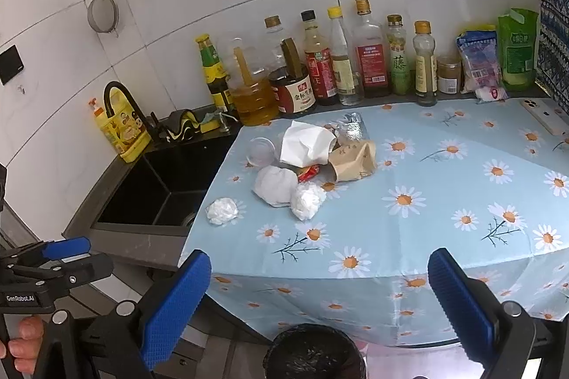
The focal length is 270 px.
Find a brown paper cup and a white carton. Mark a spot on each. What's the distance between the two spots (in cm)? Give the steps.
Brown paper cup: at (353, 161), depth ≈ 41.6 cm
White carton: at (305, 144), depth ≈ 45.6 cm
Difference in the image plane ≈ 8.3 cm
Depth difference = 45.6 - 41.6 = 4.0 cm
Total distance = √(difference in the image plane² + depth difference²) = √(8.3² + 4.0²) = 9.2 cm
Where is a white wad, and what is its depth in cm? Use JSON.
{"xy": [277, 183], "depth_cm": 45.3}
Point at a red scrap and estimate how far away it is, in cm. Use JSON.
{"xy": [310, 172], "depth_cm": 48.3}
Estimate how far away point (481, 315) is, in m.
0.065
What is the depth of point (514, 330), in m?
0.054
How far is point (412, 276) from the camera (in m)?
0.324
